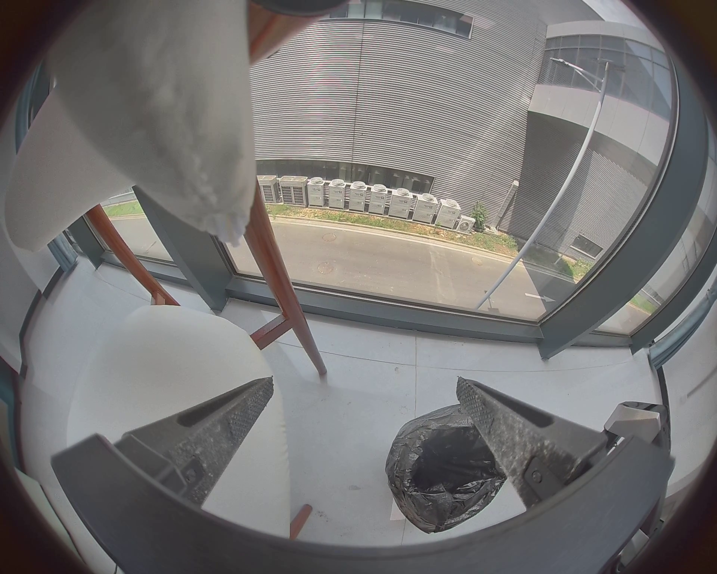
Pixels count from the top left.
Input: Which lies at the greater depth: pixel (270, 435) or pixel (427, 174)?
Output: pixel (427, 174)
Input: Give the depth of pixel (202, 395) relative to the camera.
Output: around 16.0 centimeters
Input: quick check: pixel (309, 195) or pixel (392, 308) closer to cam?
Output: pixel (309, 195)
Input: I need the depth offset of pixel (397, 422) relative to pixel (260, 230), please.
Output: around 35.7 centimeters
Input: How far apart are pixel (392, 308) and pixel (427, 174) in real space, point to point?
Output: around 46.8 centimeters
